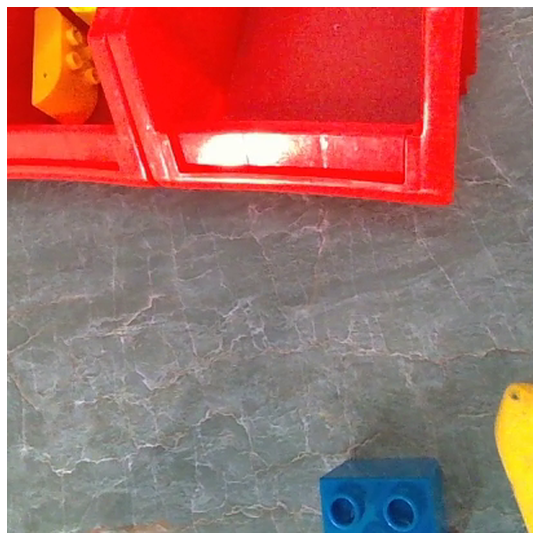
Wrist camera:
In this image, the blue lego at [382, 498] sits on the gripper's right.
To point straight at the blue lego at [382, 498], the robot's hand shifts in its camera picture down.
